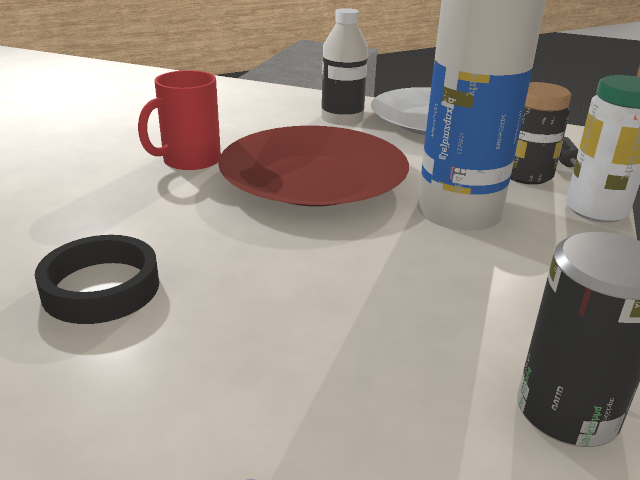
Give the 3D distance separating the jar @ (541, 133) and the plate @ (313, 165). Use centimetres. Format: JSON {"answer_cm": 25.4}
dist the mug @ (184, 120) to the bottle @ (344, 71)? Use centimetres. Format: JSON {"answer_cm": 23.8}
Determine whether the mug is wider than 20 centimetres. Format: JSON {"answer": false}
